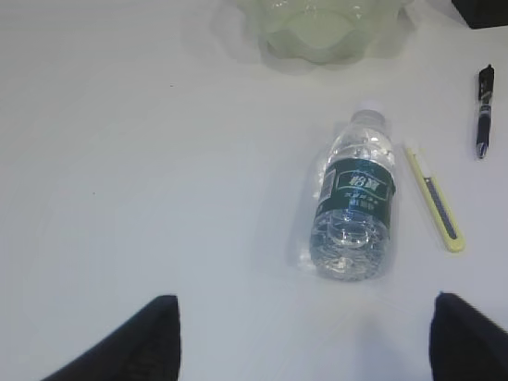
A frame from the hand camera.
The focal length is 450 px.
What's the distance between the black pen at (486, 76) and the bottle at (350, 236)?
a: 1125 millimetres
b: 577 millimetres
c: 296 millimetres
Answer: c
